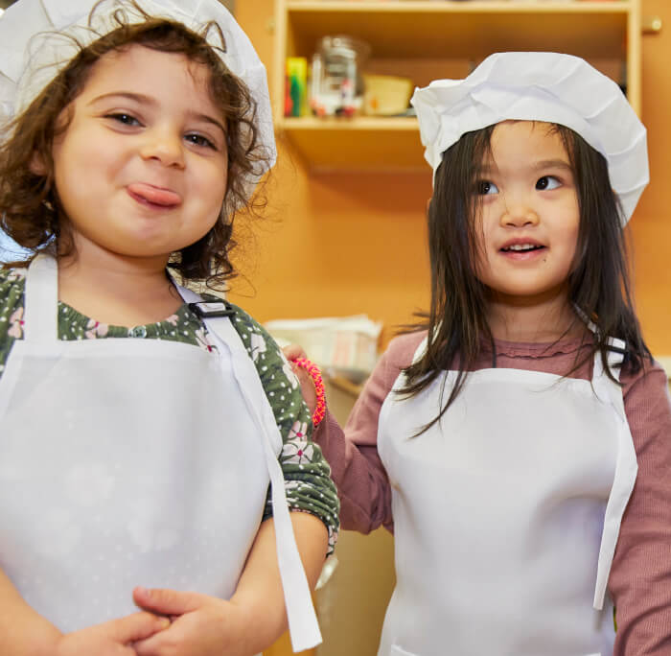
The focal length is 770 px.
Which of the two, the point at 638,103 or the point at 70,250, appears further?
the point at 638,103

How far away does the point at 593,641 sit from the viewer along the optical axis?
0.84 m

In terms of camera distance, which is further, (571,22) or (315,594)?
(571,22)

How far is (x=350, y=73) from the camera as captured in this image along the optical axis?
5.87 feet

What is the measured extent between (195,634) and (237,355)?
24cm

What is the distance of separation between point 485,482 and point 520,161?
0.38 meters

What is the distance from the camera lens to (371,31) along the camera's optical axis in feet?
6.15

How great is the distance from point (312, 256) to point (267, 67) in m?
0.52

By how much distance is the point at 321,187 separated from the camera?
2.07 metres

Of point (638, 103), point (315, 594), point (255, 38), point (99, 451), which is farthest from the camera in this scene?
point (255, 38)

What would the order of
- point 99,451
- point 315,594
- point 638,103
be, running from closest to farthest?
point 99,451 < point 315,594 < point 638,103

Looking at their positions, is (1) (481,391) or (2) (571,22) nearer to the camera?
(1) (481,391)

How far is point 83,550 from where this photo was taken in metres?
0.57

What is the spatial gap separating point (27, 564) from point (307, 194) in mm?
1599

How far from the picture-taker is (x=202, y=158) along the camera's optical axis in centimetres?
68

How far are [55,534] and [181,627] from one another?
12 cm

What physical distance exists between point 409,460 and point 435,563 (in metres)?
0.12

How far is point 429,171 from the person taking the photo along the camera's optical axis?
79.8 inches

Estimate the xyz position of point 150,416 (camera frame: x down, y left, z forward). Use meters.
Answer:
(0.07, 0.15, 0.62)

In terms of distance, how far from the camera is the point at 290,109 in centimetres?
179

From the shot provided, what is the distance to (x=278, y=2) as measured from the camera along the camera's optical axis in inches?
69.7

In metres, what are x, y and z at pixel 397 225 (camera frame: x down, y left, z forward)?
(-0.27, -0.17, 2.05)

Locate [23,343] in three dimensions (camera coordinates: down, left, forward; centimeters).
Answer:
(1, 24, 60)
